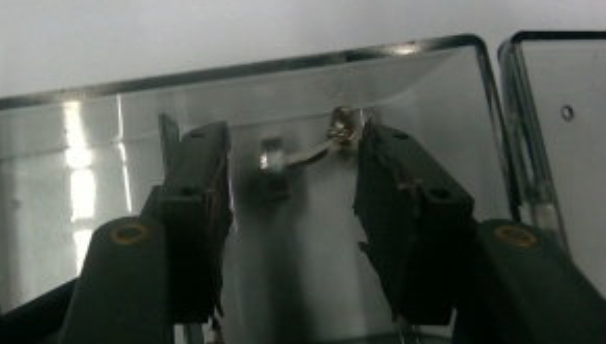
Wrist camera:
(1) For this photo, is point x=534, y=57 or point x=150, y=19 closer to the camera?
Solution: Should be point x=534, y=57.
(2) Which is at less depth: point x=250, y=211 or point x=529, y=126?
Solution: Point x=529, y=126 is the nearer one.
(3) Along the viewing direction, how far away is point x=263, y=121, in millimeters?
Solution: Roughly 118 mm from the viewpoint.
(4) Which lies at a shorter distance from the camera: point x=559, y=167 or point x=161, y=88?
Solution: Point x=161, y=88, by the look of it.
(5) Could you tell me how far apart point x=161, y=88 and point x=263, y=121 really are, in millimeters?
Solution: Just about 45 mm.
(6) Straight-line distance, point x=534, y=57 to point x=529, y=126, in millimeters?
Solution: Around 16 mm, point to point.
